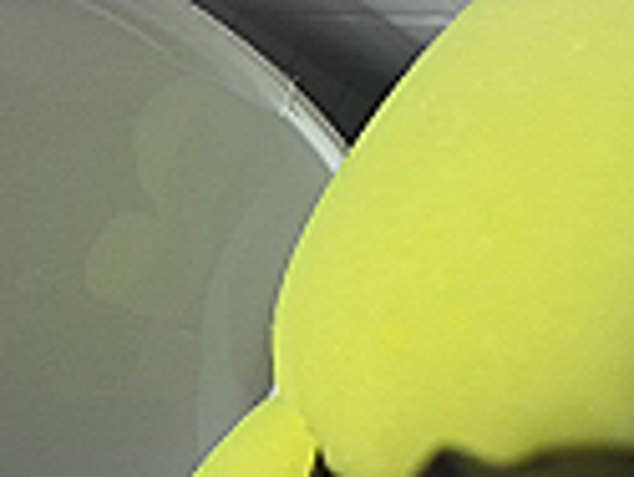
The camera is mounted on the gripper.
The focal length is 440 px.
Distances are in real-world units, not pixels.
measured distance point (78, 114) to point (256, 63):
11 cm
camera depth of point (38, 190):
26 cm
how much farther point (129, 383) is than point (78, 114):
4 cm
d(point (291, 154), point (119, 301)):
15 cm
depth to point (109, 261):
28 cm
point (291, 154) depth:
31 cm
